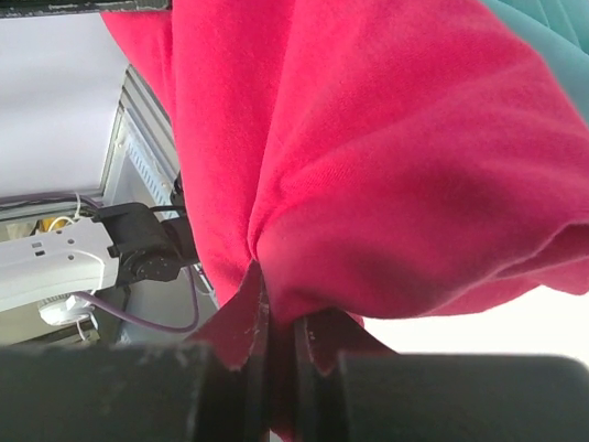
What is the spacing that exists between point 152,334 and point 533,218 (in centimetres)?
75.9

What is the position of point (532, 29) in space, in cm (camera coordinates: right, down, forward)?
(10.8, -8.7, 19.4)

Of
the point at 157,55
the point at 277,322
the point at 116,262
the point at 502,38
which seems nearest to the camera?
the point at 277,322

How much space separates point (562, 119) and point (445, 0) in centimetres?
4.6

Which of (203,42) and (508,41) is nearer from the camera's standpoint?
(508,41)

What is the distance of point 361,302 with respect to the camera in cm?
9.9

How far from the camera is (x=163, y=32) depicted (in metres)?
0.165

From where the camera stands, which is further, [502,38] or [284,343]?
[502,38]

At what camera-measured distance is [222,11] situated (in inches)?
5.62

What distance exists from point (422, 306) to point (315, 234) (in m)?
0.031

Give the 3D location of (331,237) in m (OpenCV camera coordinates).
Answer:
(0.009, 0.004, 0.103)

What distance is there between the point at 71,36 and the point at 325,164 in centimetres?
60.8

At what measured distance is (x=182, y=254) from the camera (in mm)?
509

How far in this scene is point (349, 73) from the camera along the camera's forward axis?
0.394ft

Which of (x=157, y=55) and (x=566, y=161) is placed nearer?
(x=566, y=161)

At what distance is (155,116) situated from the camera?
0.624 m

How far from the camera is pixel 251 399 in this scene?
48 millimetres

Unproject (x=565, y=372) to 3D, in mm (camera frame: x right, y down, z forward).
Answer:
(20, 11, 33)

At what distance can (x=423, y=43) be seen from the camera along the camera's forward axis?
117mm

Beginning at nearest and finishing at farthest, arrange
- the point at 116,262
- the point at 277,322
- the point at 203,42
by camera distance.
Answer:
the point at 277,322, the point at 203,42, the point at 116,262

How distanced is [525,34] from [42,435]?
22.9 centimetres

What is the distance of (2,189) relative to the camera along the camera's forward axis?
0.700 metres

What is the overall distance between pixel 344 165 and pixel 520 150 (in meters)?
0.043
